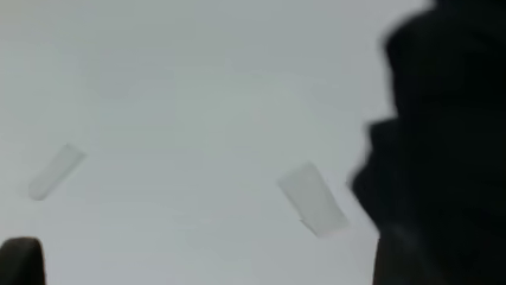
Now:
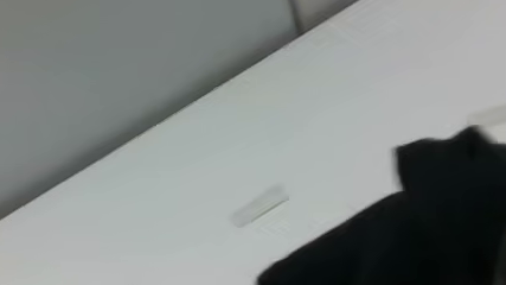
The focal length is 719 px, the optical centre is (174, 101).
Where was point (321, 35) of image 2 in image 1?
out of view
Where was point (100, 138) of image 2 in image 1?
out of view
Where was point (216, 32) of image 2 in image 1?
out of view
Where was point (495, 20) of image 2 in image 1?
out of view
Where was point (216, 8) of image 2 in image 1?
out of view
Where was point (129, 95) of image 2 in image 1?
out of view
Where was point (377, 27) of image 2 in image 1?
out of view
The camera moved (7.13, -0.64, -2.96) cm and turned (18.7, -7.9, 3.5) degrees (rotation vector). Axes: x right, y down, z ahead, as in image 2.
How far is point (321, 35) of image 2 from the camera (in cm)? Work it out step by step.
Match in image 1: out of view, so can't triangulate
Estimated depth: about 54.4 cm
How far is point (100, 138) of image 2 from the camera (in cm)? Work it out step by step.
Match in image 1: out of view, so can't triangulate
Estimated depth: about 52.1 cm
